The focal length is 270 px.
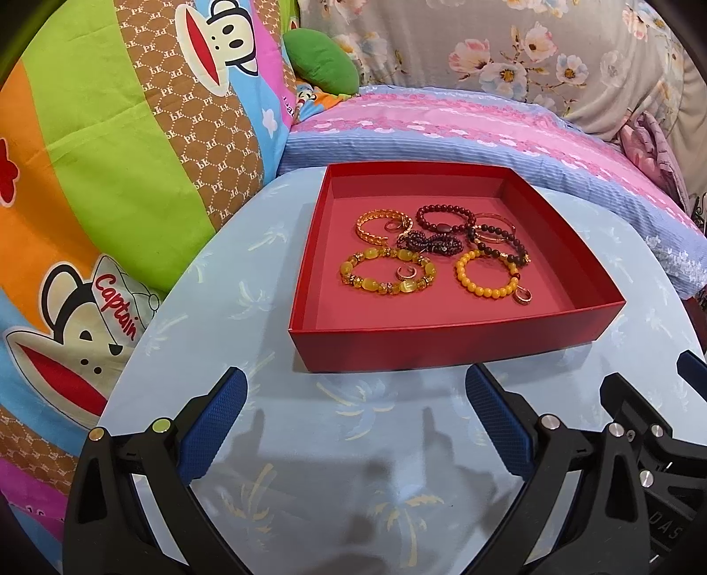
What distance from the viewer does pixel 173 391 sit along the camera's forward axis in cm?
16.3

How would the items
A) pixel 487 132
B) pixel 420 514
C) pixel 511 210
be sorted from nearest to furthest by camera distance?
pixel 420 514 → pixel 511 210 → pixel 487 132

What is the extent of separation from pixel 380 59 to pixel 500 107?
529 millimetres

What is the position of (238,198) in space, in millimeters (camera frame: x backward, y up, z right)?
(-344, 125, -161)

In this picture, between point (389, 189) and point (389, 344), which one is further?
point (389, 189)

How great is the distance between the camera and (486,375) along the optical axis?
9.4 cm

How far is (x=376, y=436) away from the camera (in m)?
0.143

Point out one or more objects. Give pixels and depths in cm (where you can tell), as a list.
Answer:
- dark red bead bracelet (441,219)
- shallow red box (441,345): 14.6 cm
- small ring (522,297)
- yellow bead bracelet (485,277)
- light blue cloth (345,442): 14.2 cm
- cartoon monkey quilt (111,177)

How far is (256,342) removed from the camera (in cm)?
19.4

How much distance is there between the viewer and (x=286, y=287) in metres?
0.232

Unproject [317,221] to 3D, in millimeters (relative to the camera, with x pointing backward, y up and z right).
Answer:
(-230, 57, -31)

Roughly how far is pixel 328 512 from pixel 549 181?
1.811 ft

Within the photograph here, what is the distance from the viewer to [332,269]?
24.1cm

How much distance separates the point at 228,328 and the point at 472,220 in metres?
0.262

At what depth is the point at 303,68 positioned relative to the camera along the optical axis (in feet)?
2.091

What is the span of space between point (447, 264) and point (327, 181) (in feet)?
0.512

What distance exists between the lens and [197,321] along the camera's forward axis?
8.23 inches

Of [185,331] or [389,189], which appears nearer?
[185,331]
